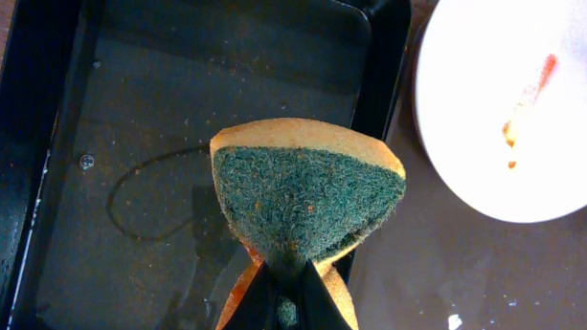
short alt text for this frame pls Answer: Gripper holding a sponge over a dark tray
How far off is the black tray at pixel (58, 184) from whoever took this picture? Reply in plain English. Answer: The range from the camera to the black tray at pixel (58, 184) is 7in.
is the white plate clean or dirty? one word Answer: Dirty
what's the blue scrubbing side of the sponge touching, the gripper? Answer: Yes, but that side is green.
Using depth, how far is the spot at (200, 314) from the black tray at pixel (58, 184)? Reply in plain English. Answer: The black tray at pixel (58, 184) lies at a distance from the spot at (200, 314) of about 5in.
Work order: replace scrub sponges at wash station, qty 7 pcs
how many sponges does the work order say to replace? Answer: The work order calls for 7 pcs.
